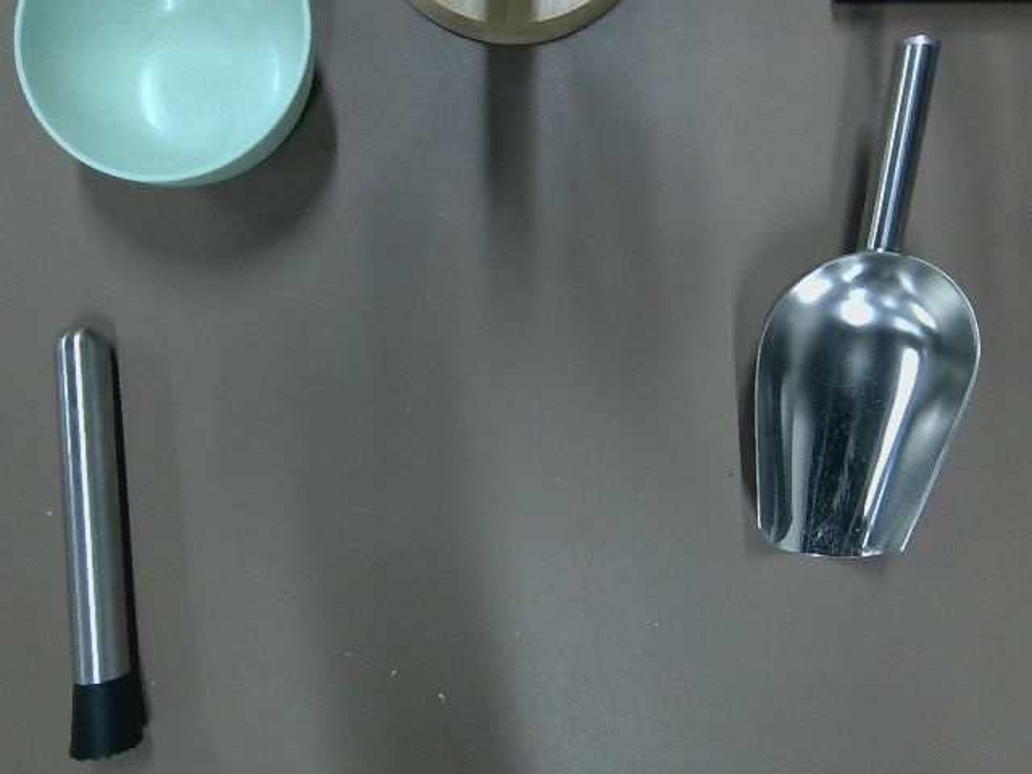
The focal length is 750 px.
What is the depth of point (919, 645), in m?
0.365
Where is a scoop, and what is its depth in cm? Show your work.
Position in the image: (868, 345)
Edges: (809, 275), (979, 340)
Apparent span = √((979 - 809)² + (340 - 275)²) = 182 px
Real span ≈ 7.9 cm
Depth = focal length × real span / apparent span = 750 × 7.9 / 182 = 32.6 cm
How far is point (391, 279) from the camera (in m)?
0.379
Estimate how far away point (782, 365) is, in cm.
34.0
